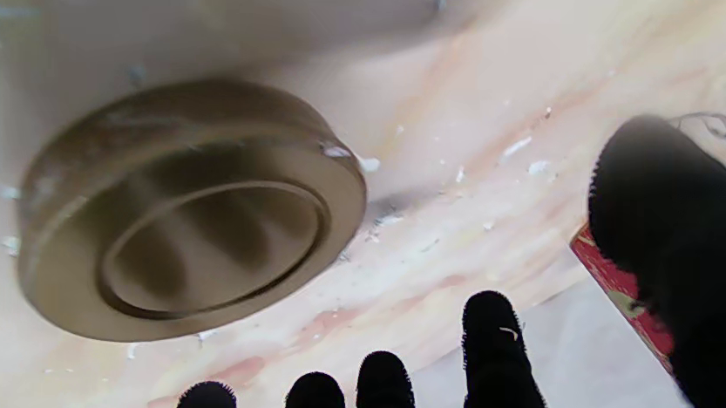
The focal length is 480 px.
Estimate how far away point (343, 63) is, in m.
0.13
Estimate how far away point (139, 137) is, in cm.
9.7
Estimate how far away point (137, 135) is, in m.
0.10
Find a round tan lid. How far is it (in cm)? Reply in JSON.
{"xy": [191, 213], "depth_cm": 11.3}
